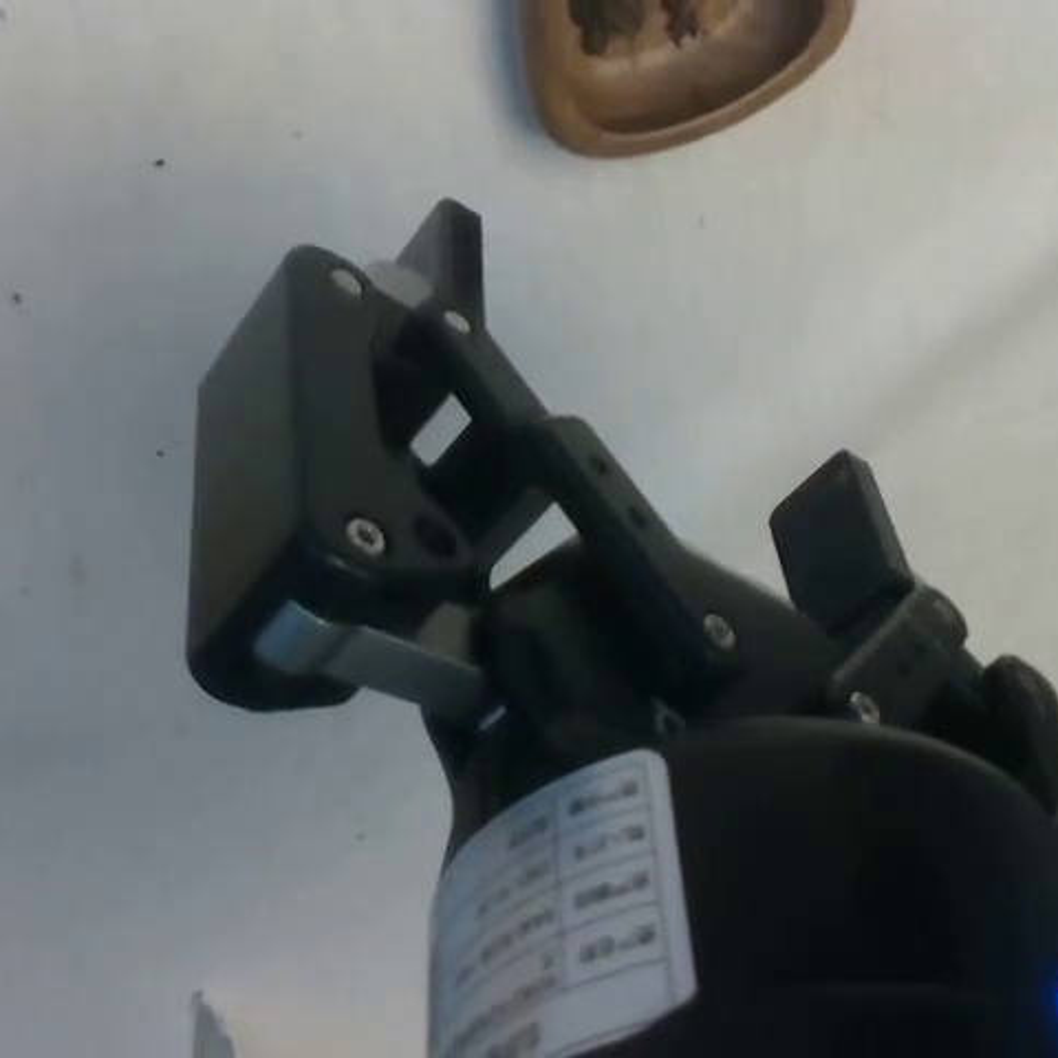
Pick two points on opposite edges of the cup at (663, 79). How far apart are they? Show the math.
Actual span ≈ 6.5 cm
Edge pixels: (527, 79), (803, 79)
Span in pixels = 803 - 527 = 276 px
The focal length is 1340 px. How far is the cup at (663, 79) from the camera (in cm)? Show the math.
Depth = focal length × actual span / span in pixels = 1340 × 6.5 / 276 = 31.6 cm
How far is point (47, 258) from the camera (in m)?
0.330
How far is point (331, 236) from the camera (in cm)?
33.9
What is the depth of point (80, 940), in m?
0.496
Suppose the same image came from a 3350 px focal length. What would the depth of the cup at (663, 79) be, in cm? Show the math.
Depth = focal length × actual span / span in pixels = 3350 × 6.5 / 276 = 78.9 cm
